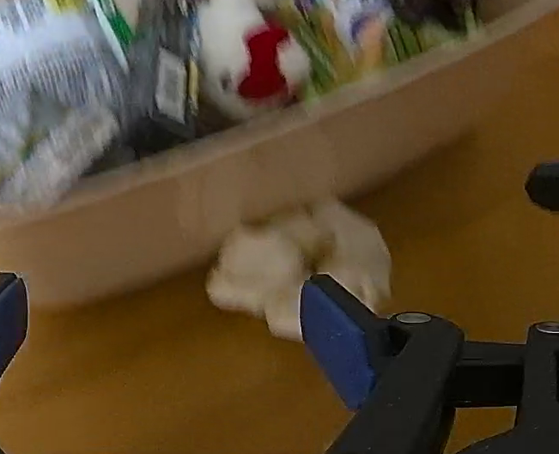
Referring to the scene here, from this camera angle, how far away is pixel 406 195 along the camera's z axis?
33.8 centimetres

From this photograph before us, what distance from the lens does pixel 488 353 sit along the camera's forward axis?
0.330 ft

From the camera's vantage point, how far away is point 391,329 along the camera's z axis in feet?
0.367

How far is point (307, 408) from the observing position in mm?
283

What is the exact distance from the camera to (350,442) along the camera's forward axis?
7.5 cm
